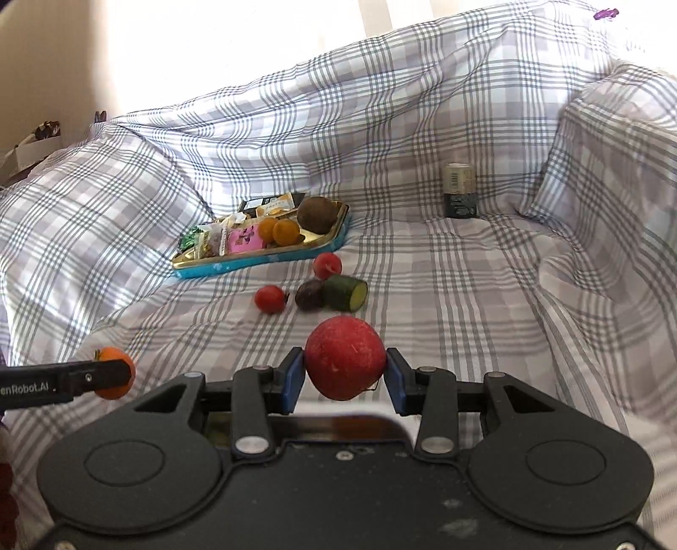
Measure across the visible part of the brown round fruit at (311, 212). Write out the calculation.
Physical span ≈ 6.3 cm
Opposite edges: (298, 208), (336, 220)
Apparent span = √((336 − 298)² + (220 − 208)²) = 40 px
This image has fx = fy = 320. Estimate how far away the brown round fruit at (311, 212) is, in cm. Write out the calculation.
Distance = focal length × physical span / apparent span = 320 × 6.3 / 40 = 50.4 cm
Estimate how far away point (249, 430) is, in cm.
6.1
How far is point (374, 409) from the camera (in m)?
0.214
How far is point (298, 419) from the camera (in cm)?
21.7
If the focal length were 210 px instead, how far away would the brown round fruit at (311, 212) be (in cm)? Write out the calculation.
Distance = focal length × physical span / apparent span = 210 × 6.3 / 40 = 33.1 cm
